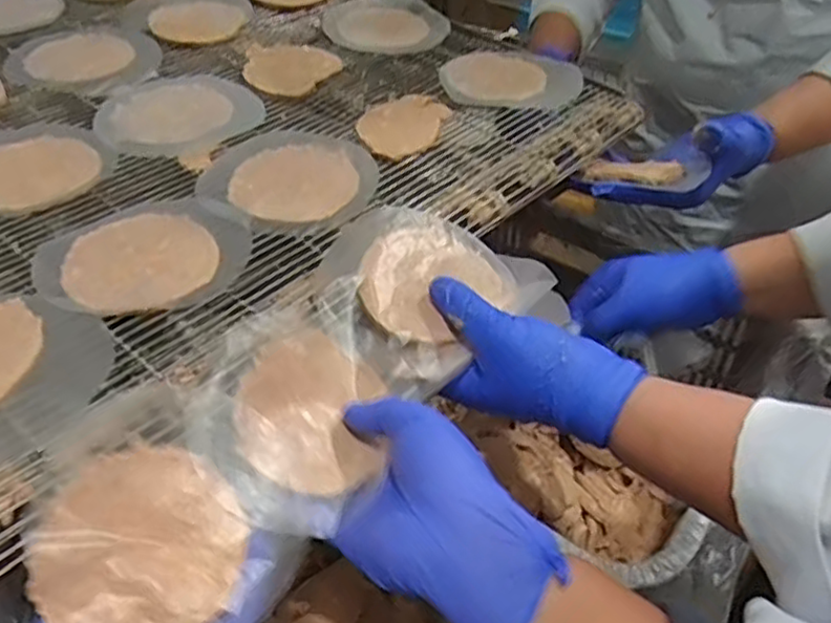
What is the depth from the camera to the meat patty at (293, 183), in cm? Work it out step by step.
Edge pixels: (228, 183), (359, 183)
Real span across the view: about 9.1 cm
Span in the image = 359 - 228 = 131 px
Focal length: about 710 px
Depth = focal length * real span / span in the image = 710 * 9.1 / 131 = 49.3 cm
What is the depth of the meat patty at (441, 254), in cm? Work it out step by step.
Edge pixels: (374, 322), (479, 251)
Real span across the view: about 7.7 cm
Span in the image = sqrt((479 - 374)^2 + (322 - 251)^2) = 127 px
Depth = focal length * real span / span in the image = 710 * 7.7 / 127 = 43.0 cm
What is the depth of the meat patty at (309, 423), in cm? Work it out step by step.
Edge pixels: (310, 328), (310, 494)
Real span across the view: about 8.8 cm
Span in the image = 494 - 328 = 166 px
Depth = focal length * real span / span in the image = 710 * 8.8 / 166 = 37.6 cm
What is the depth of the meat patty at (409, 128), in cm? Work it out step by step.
Edge pixels: (363, 143), (449, 108)
Real span across the view: about 7.3 cm
Span in the image = sqrt((449 - 363)^2 + (143 - 108)^2) = 93 px
Depth = focal length * real span / span in the image = 710 * 7.3 / 93 = 55.7 cm
